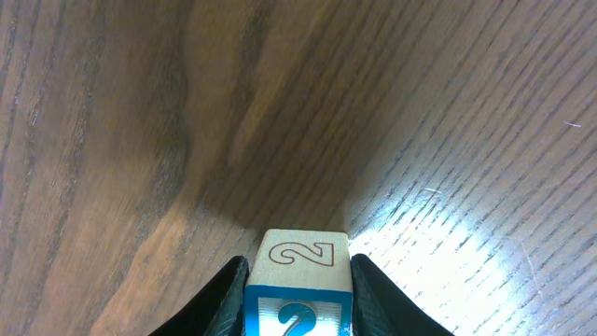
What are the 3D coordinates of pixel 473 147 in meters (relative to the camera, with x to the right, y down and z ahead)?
(0.056, -0.006, 0.095)

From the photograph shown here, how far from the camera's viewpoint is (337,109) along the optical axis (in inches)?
3.78

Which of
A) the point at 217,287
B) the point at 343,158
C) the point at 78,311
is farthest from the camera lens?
the point at 78,311

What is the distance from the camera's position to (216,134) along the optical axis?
10.3 cm

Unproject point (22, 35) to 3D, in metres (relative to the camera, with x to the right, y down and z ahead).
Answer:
(-0.092, -0.044, 0.101)

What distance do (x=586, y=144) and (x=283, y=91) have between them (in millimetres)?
94

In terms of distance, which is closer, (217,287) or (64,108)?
(217,287)

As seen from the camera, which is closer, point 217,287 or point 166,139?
point 217,287

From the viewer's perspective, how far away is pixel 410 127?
9.5 cm

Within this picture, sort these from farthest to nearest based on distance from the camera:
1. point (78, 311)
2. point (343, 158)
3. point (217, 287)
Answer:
point (78, 311) > point (343, 158) > point (217, 287)

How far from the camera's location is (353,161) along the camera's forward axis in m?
0.10

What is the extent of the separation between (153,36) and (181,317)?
0.08 m

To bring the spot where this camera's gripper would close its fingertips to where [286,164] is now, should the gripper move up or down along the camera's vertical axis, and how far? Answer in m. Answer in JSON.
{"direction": "up", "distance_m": 0.036}

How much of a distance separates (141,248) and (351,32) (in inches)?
4.41

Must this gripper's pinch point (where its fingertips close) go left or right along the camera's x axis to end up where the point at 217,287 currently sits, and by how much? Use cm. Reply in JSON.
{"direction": "left", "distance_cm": 1.9}

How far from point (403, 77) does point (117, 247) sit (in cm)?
12.5

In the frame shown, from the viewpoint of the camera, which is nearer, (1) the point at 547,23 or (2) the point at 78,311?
(1) the point at 547,23

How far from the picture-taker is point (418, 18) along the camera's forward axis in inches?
3.39

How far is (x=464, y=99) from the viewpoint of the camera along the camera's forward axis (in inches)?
3.59

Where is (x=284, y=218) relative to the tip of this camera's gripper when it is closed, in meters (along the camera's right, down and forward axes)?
(-0.004, -0.016, 0.015)

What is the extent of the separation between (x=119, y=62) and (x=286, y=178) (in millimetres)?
68

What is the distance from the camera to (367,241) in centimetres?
10.8

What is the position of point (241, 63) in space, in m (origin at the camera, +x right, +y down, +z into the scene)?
(-0.017, -0.032, 0.095)

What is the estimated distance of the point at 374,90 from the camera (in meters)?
0.09

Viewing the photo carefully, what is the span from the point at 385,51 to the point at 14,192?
0.15m

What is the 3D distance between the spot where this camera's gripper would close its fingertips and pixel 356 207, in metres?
0.03

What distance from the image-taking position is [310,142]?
0.328 feet
